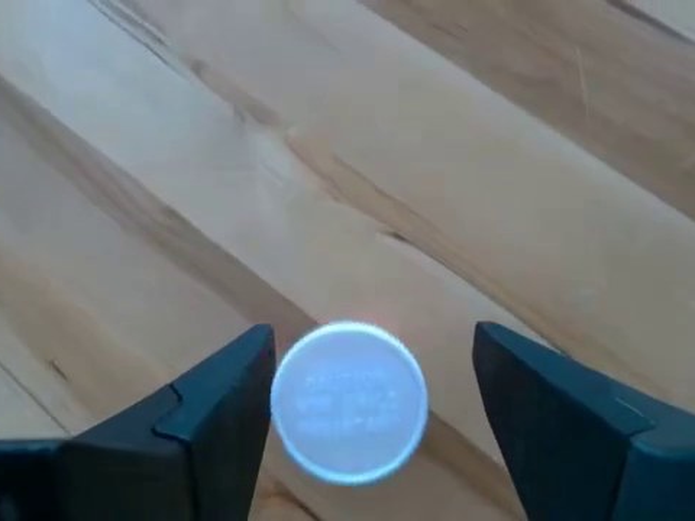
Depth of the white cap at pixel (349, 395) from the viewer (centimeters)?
The depth is 7.9cm.

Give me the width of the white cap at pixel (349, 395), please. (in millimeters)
I'd say 26mm.

